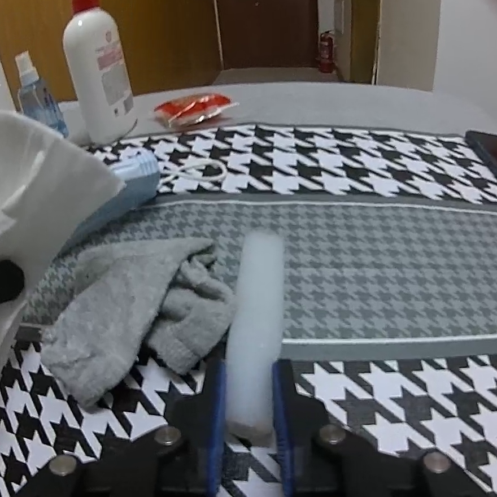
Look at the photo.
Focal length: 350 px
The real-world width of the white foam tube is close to 2 centimeters.
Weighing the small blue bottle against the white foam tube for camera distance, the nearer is the white foam tube.
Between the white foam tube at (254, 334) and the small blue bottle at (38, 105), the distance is 38 centimeters.
